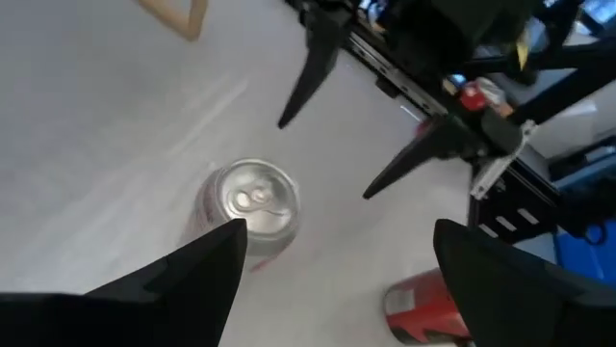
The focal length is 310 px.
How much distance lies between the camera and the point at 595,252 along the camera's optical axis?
2.025 metres

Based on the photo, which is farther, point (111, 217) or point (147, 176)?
point (147, 176)

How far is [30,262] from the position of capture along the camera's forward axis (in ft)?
0.704

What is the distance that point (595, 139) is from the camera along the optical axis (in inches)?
106.99

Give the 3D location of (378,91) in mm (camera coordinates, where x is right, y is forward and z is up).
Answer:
(117, 536, 147)

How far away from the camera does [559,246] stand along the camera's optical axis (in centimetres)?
227.9

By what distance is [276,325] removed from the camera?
271 millimetres

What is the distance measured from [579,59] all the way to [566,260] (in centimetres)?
235.9

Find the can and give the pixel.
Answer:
(252, 208)

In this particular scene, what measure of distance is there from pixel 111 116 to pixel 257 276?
20.4 centimetres

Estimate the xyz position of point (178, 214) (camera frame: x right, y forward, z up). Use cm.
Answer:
(-11.8, 27.7, -3.4)

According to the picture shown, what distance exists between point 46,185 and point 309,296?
23.8 centimetres

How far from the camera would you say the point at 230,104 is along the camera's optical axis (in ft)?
1.208

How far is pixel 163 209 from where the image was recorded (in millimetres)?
274

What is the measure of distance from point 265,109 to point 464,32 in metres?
0.261

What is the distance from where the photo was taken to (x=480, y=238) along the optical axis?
0.086m

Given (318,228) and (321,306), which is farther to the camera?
(318,228)

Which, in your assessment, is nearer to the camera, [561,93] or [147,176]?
[147,176]
